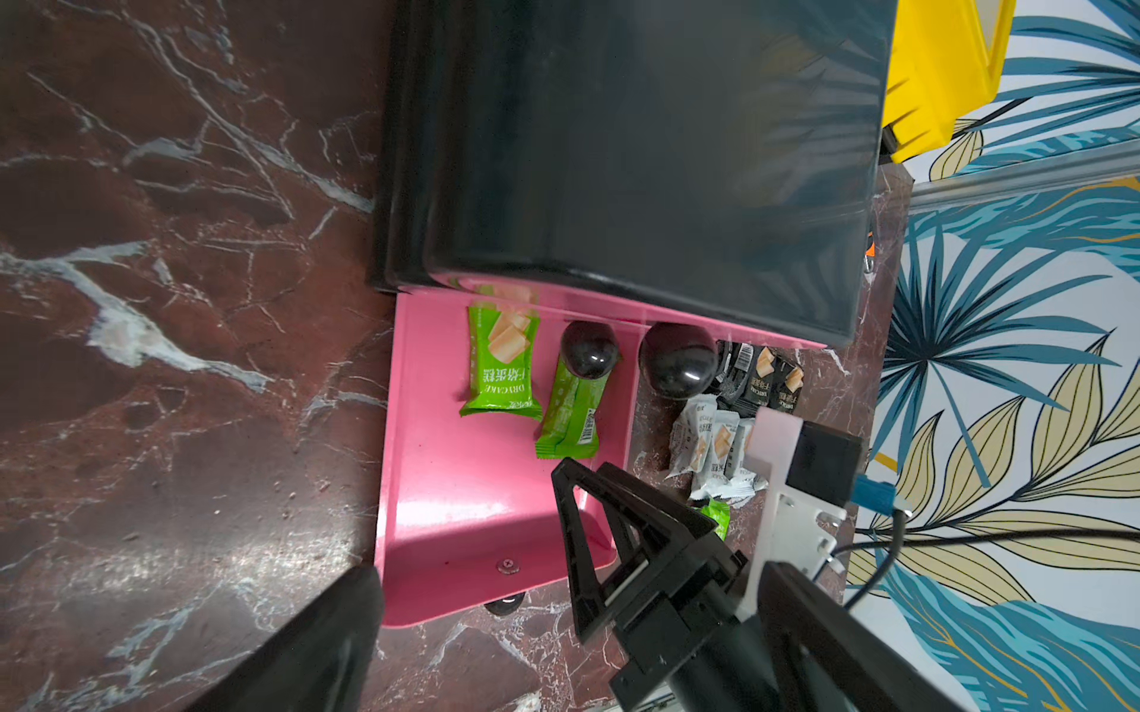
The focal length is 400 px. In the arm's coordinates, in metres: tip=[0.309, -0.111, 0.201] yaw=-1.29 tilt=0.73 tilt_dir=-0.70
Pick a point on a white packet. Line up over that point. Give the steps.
White packet: pixel (710, 480)
Going straight down, the gripper lands at: (386, 420)
Offset right in the image ≈ 0.290 m
Offset up in the image ≈ -0.095 m
Image right, in the arm's axes = (cos(yaw), sin(yaw)) = (cos(-1.29), sin(-1.29)) = (0.277, -0.961)
Image up, in the arm's axes = (-sin(yaw), cos(yaw)) = (0.961, 0.277)
Move = offset right · image right + offset up · image up = 0.290 · (0.277, -0.961) + (-0.095) · (0.961, 0.277) = (-0.011, -0.305) m
Goal = tip + move = (0.309, -0.111) + (-0.011, -0.305) = (0.298, -0.416) m
Distance to move = √((-0.011)² + (-0.305)²) = 0.305 m
Lined up already (within 0.02 m)? 0.305 ≥ 0.02, so no
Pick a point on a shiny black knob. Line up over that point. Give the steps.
Shiny black knob: pixel (591, 354)
Going straight down, the gripper lands at: (386, 420)
Offset right in the image ≈ 0.074 m
Offset up in the image ≈ 0.040 m
Image right, in the arm's axes = (cos(yaw), sin(yaw)) = (cos(-1.29), sin(-1.29)) = (0.277, -0.961)
Image up, in the arm's axes = (-sin(yaw), cos(yaw)) = (0.961, 0.277)
Move = offset right · image right + offset up · image up = 0.074 · (0.277, -0.961) + 0.040 · (0.961, 0.277) = (0.059, -0.060) m
Goal = tip + move = (0.309, -0.111) + (0.059, -0.060) = (0.368, -0.171) m
Distance to move = √(0.059² + (-0.060)²) = 0.084 m
Lined up already (within 0.02 m)? 0.084 ≥ 0.02, so no
